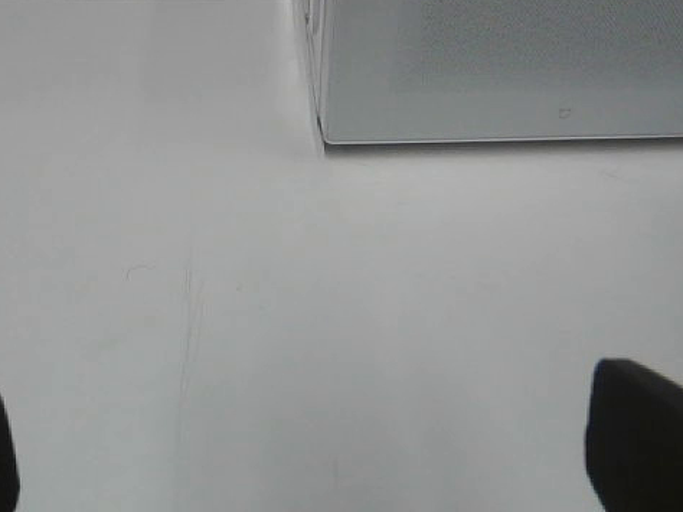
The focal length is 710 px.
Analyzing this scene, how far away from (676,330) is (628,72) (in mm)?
186

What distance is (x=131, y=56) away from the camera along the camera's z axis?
617 mm

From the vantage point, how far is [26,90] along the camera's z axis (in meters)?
0.577

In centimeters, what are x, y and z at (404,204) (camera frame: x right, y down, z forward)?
(4.5, -3.7, 51.4)

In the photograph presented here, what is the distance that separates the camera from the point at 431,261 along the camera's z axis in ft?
1.576

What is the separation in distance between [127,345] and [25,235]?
121mm

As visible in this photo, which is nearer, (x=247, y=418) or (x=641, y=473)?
(x=641, y=473)

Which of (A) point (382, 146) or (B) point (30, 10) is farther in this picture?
(B) point (30, 10)

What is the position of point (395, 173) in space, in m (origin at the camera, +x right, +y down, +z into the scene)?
(0.040, -0.062, 0.535)

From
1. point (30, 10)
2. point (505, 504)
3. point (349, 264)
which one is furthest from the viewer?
point (30, 10)

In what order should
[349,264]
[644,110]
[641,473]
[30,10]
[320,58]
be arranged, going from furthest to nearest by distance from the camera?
[30,10]
[644,110]
[320,58]
[349,264]
[641,473]

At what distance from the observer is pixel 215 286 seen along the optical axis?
455 millimetres

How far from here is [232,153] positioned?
21.28 inches

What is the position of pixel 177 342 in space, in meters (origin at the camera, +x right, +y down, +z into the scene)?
(-0.099, 0.052, 0.425)

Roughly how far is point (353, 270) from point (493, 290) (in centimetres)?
9.1

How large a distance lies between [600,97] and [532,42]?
77mm

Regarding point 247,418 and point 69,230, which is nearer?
point 247,418

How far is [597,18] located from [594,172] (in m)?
0.117

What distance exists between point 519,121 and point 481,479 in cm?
27.6

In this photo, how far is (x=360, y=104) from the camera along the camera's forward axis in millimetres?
512

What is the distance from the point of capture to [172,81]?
596 millimetres

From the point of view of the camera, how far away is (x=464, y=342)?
43.9 cm

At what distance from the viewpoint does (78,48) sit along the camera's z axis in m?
0.621
